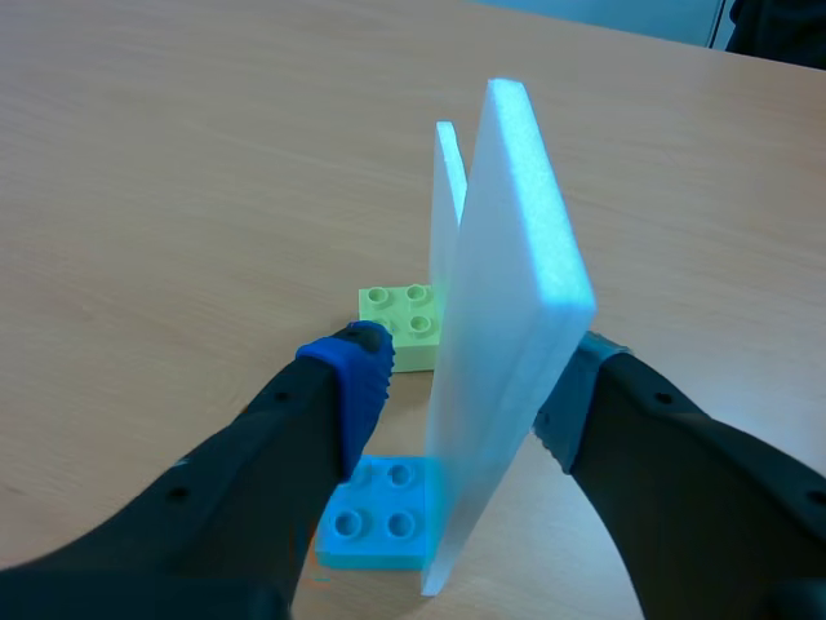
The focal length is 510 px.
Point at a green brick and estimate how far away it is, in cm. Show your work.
Position in the image: (405, 309)
Opposite edges: (397, 288), (402, 370)
Span in pixels = √((402 − 397)² + (370 − 288)²) = 82 px
True span ≈ 3.6 cm
Depth = focal length × true span ÷ span in pixels = 510 × 3.6 ÷ 82 = 22.4 cm
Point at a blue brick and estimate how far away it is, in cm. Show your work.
Position in the image: (371, 528)
Opposite edges: (371, 456), (371, 568)
Span in pixels = 568 − 456 = 112 px
True span ≈ 3.4 cm
Depth = focal length × true span ÷ span in pixels = 510 × 3.4 ÷ 112 = 15.5 cm
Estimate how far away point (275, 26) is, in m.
0.376
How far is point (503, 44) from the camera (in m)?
0.389
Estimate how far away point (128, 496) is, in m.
0.176
